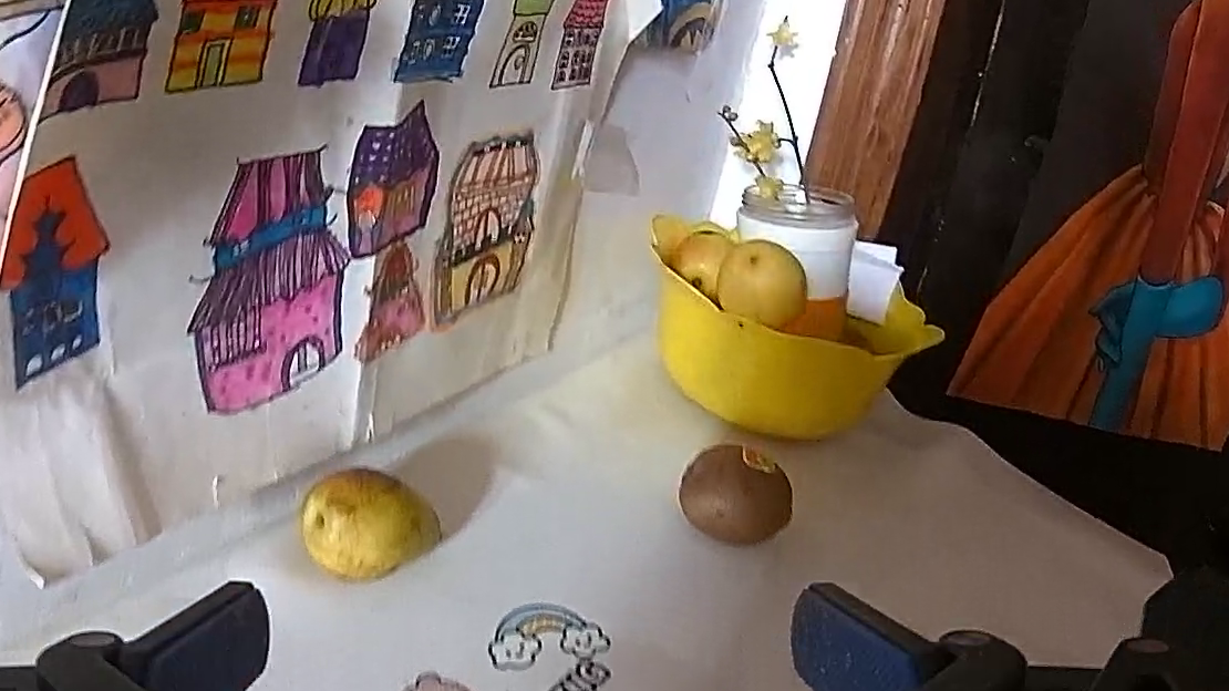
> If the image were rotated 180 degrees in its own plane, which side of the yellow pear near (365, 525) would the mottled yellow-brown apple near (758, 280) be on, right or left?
left
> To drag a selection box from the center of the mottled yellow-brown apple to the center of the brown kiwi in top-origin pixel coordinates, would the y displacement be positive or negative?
positive
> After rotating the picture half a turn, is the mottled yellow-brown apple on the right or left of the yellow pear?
left
